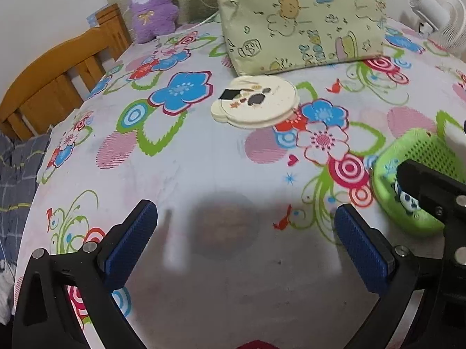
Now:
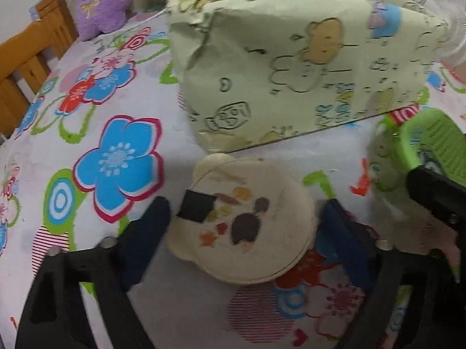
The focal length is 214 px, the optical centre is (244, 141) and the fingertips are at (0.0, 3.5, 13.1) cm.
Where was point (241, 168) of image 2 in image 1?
[256, 78]
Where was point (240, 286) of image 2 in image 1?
[253, 131]
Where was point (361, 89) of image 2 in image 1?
[325, 35]
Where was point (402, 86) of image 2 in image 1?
[360, 36]
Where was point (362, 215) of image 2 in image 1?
[335, 101]
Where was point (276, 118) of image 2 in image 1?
[276, 52]
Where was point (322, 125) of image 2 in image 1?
[307, 61]
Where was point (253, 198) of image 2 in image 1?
[262, 88]
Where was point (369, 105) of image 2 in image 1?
[337, 48]
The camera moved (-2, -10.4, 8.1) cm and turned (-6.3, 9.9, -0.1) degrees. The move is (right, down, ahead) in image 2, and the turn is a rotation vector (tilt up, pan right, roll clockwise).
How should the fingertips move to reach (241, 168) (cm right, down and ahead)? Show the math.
Same point in image 1: (256, 78)
Lens distortion: small
Without the rotation = (256, 78) rotated by (6.3, -9.9, 0.1) degrees = (219, 51)
Disparity in y = 51 - 168 = -117 px
Pixels from centre = 51 - 141 = -90 px
Depth = (focal length * move down - pixels from centre * move ahead) / disparity = (214 * (-10.4) - (-90) * 8.1) / (-117) = (-2225.6 - (-729)) / (-117) = -1496.6 / (-117) = 12.8 cm
Right of the camera = (x - centre x) * depth / focal length = (241 - 244) * 12.8 / 214 = -0.2 cm
Down from the camera = (y - centre y) * depth / focal length = (168 - 141) * 12.8 / 214 = 1.6 cm
From the fingertips = (right, down, depth) - fingertips = (-0.2, 1.6, 12.8) - (0.0, 3.5, 13.1) = (-0.2, -1.9, -0.3) cm
Is that point where the fingertips would close? no
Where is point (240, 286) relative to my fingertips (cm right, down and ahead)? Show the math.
Same point in image 1: (253, 131)
Lens distortion: too large to triangulate
Depth by eye ≈ 9.3 cm
Right of the camera ≈ -0.2 cm
Down from the camera ≈ 7.6 cm
From the fingertips = (right, down, depth) - fingertips = (-0.2, 7.6, 9.3) - (0.0, 3.5, 13.1) = (-0.2, 4.1, -3.8) cm
Is that point where the fingertips would close? no
